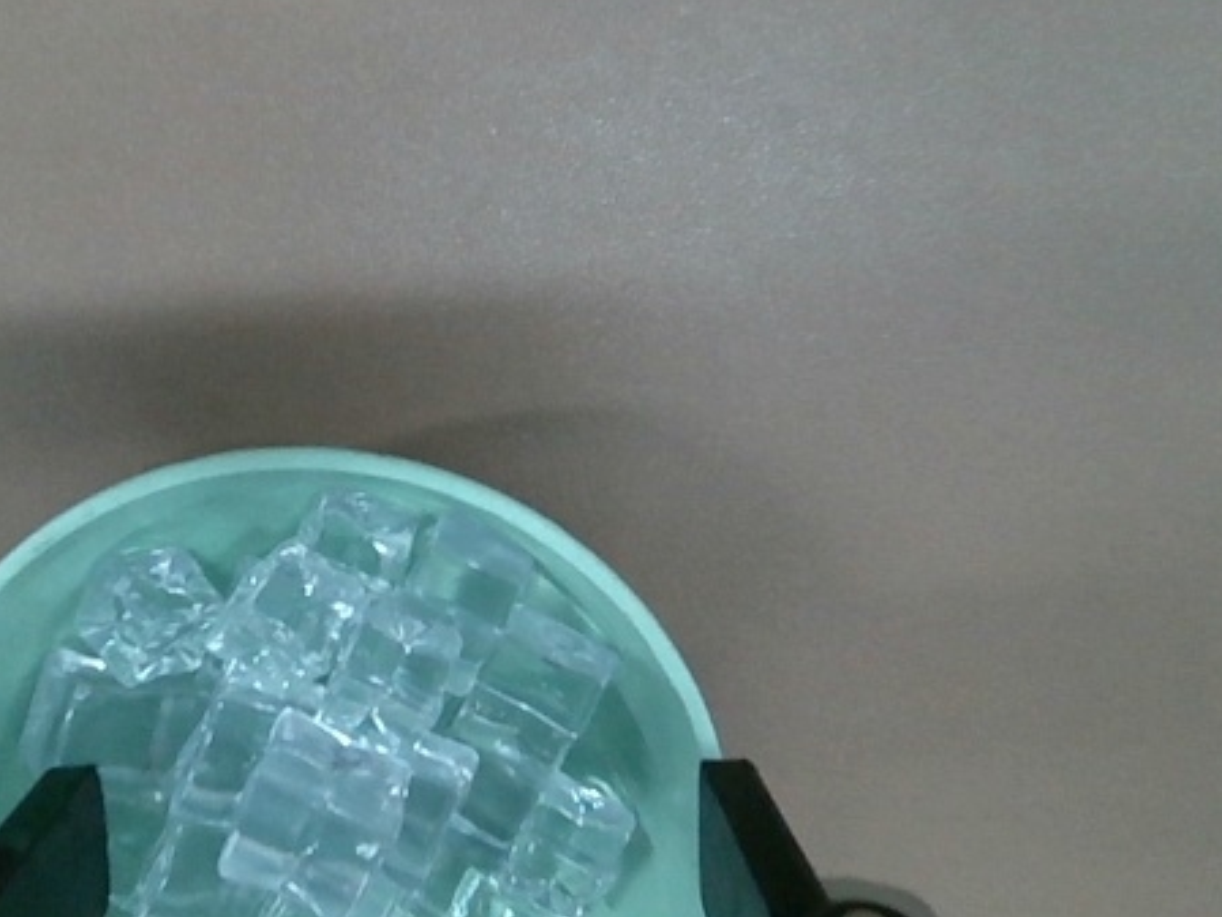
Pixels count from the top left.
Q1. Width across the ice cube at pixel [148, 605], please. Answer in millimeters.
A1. It's about 26 mm across.

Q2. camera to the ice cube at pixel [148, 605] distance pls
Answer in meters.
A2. It's roughly 0.183 m from the lens.

